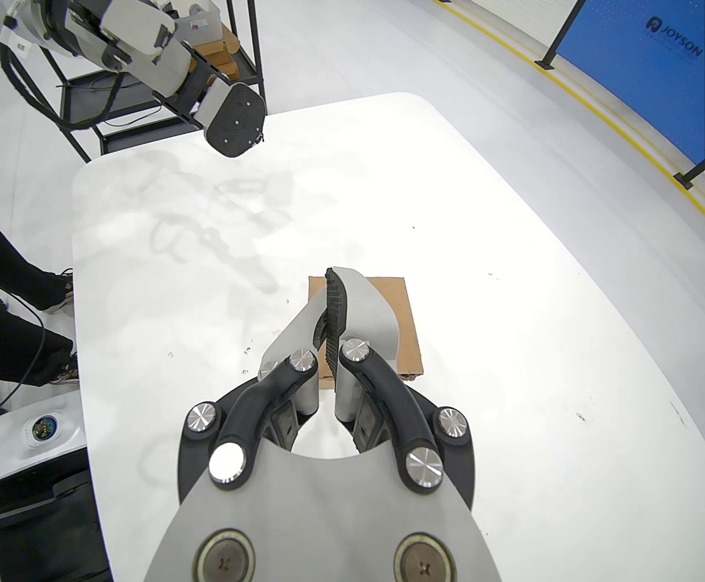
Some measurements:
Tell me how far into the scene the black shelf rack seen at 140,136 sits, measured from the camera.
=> roughly 97.8 cm
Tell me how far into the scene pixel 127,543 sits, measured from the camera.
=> roughly 19.6 cm
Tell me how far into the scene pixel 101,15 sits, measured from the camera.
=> roughly 13.9 cm
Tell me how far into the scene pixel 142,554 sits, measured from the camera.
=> roughly 19.5 cm
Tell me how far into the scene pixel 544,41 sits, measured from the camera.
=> roughly 193.0 cm
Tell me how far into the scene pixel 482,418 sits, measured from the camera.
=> roughly 26.1 cm
